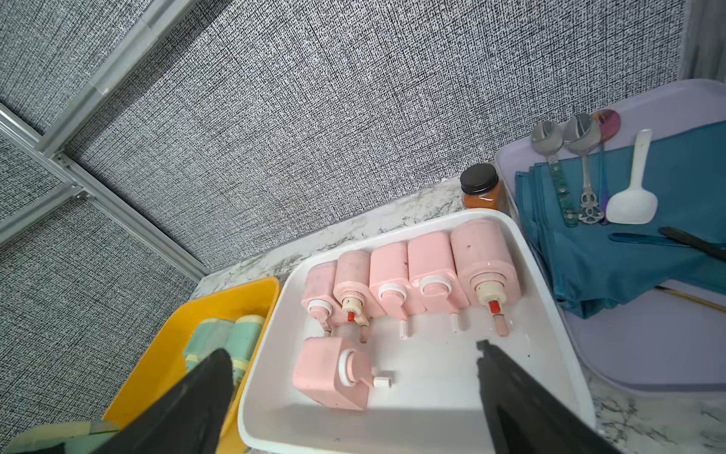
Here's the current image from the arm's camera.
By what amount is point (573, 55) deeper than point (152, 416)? Roughly 0.346 meters farther from the camera.
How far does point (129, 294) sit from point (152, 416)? The distance is about 0.915 meters.
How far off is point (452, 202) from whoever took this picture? The depth is 0.476 meters.
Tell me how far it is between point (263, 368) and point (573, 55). My estimate is 0.659 meters.
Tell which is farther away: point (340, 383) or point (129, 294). My answer is point (129, 294).
